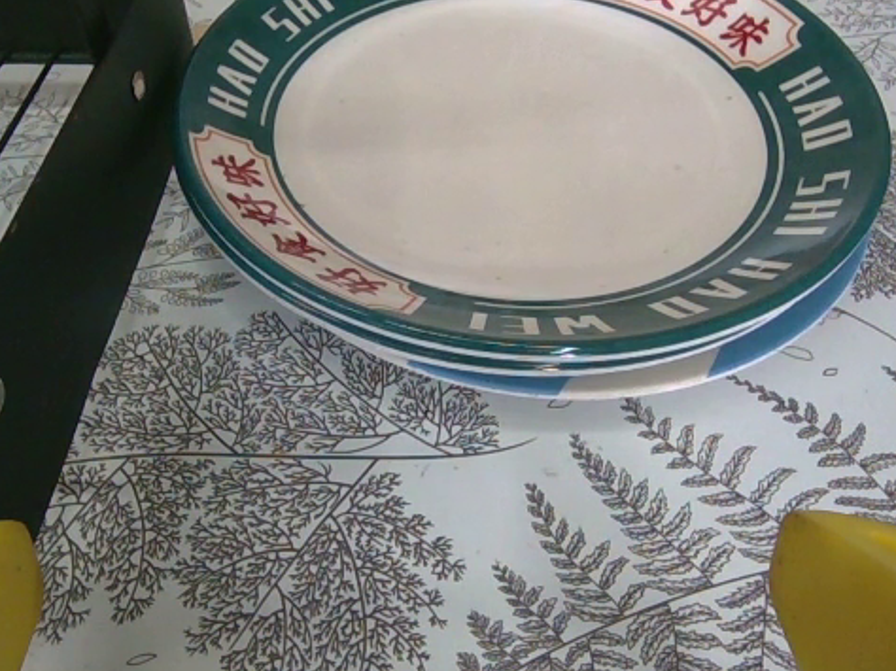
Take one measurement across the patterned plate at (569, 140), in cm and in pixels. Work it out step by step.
Physical span: about 18.8 cm
Edge pixels: (178, 128), (888, 151)
Span in the image = sqrt((888 - 178)^2 + (151 - 128)^2) = 710 px
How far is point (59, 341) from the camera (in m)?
0.167
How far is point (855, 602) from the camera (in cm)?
7.8
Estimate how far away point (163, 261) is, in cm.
22.5
